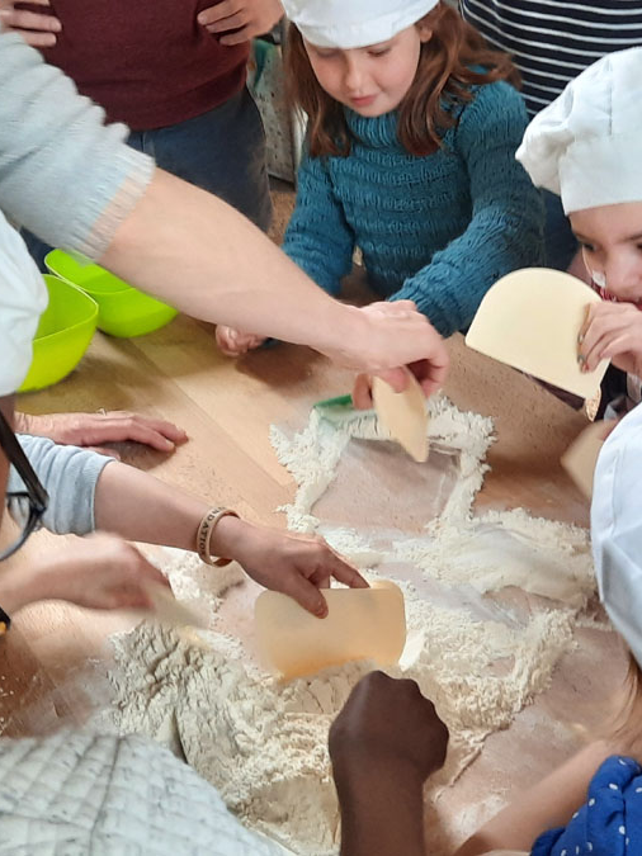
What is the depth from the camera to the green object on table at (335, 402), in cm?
120.6
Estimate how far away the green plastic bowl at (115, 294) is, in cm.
136.8
